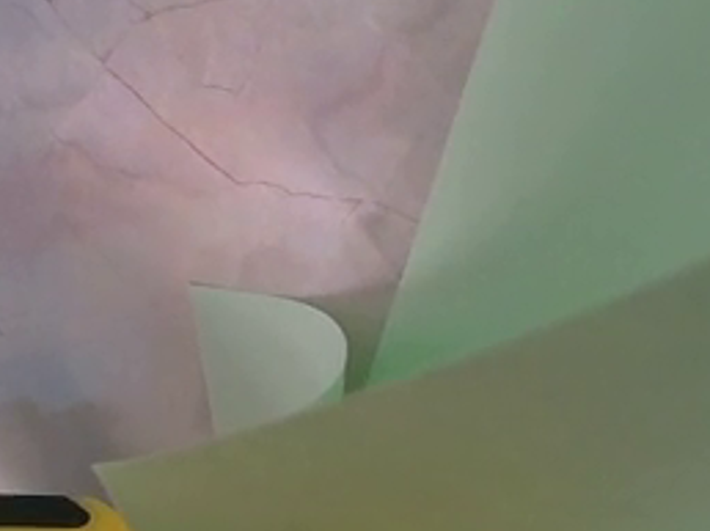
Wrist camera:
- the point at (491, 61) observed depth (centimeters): 10.7
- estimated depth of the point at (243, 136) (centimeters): 13.6
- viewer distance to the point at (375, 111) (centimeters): 11.9
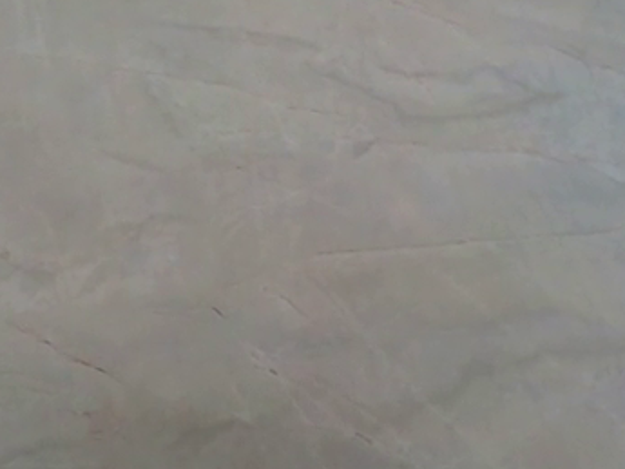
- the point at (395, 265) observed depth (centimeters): 23.9
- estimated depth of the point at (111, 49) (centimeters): 30.0
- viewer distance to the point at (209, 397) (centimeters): 20.6
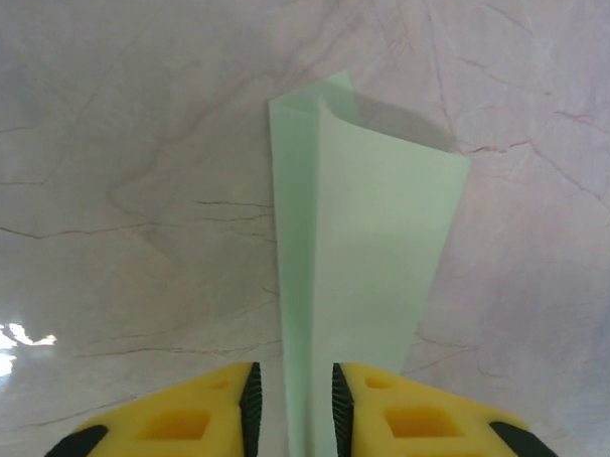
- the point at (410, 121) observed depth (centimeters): 12.1
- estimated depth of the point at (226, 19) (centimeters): 9.1
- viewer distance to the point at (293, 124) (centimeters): 10.5
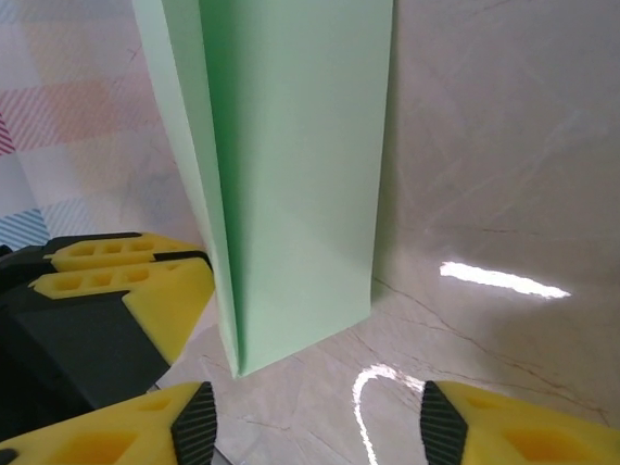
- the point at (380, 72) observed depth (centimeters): 8.9
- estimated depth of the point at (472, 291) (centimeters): 9.1
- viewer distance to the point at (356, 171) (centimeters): 10.3
